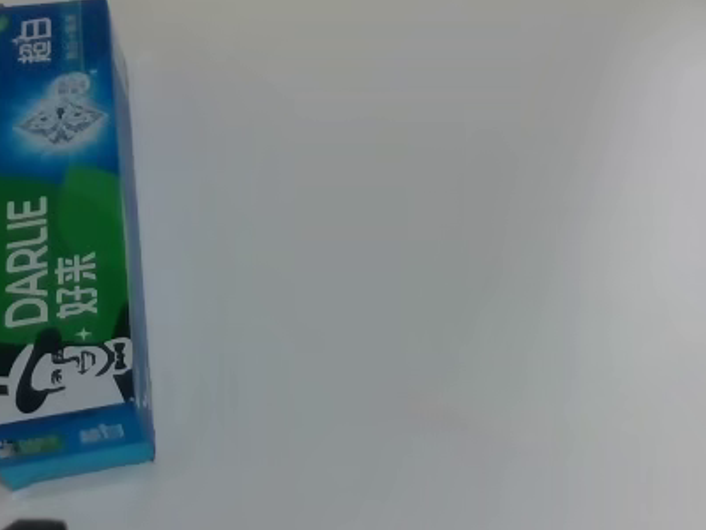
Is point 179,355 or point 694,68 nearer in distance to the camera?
point 179,355

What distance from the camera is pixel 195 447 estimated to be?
16.14 inches

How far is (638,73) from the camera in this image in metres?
0.53

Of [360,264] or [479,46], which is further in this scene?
[479,46]

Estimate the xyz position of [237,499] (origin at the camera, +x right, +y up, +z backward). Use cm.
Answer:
(-4.3, -8.7, -39.4)

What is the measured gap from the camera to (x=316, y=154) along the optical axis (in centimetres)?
50.9

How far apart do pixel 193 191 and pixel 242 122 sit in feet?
0.16

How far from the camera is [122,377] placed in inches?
15.03

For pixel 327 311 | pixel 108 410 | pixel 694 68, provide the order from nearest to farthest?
pixel 108 410, pixel 327 311, pixel 694 68

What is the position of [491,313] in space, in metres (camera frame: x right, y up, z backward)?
(0.058, -0.020, -0.443)

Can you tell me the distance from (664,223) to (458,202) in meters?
0.09

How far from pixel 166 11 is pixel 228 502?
0.986ft

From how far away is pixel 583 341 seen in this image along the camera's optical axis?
1.411 feet

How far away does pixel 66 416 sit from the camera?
375 mm

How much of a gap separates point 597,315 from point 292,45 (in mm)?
227

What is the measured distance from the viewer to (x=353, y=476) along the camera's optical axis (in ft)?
1.30

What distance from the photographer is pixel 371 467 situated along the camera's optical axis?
39.9 centimetres

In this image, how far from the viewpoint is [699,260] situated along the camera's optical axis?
0.45 metres

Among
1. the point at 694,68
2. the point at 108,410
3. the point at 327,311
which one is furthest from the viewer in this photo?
the point at 694,68

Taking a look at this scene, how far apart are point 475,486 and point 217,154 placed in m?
0.21

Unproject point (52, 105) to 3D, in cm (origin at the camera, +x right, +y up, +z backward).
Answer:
(-13.0, 6.9, -47.6)

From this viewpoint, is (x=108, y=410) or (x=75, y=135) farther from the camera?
(x=75, y=135)

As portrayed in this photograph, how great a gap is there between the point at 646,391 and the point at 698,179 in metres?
0.12
